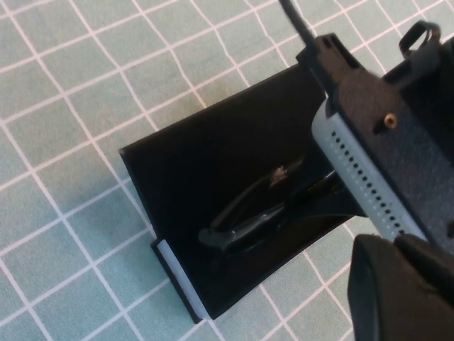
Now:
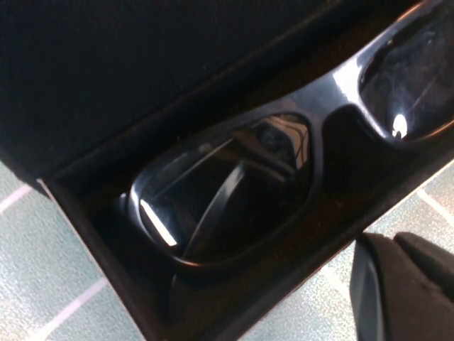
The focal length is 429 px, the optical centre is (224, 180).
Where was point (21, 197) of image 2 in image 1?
[136, 238]
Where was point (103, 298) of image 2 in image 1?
[167, 287]
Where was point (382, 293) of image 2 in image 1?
on the gripper
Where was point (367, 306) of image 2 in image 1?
on the gripper
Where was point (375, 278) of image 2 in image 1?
on the gripper
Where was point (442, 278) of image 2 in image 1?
on the gripper
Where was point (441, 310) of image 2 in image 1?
on the gripper
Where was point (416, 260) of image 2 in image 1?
on the gripper
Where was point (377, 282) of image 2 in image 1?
on the gripper
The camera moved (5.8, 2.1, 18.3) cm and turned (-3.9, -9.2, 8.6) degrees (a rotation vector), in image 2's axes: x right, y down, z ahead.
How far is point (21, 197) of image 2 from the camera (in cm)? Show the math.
Same point in image 1: (136, 238)
Lens distortion: small
With the camera's turn undone = (136, 238) rotated by (3.9, 9.2, -8.6) degrees = (213, 215)
Disparity in x = 213 - 21 = 192 px
Pixels from centre = 213 - 224 = -11 px
Depth = (focal length × move right - pixels from centre × move ahead) / disparity = (429 × 5.8 - (-11) × 18.3) / 192 = (2488.2 - (-201.3)) / 192 = 2689.5 / 192 = 14.0 cm
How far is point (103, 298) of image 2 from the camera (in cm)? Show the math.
Same point in image 1: (167, 287)
Lens distortion: small
With the camera's turn undone = (167, 287) rotated by (3.9, 9.2, -8.6) degrees = (250, 258)
Disparity in x = 250 - 103 = 147 px
Pixels from centre = 250 - 224 = 26 px
Depth = (focal length × move right - pixels from centre × move ahead) / disparity = (429 × 5.8 - 26 × 18.3) / 147 = (2488.2 - 475.8) / 147 = 2012.4 / 147 = 13.7 cm
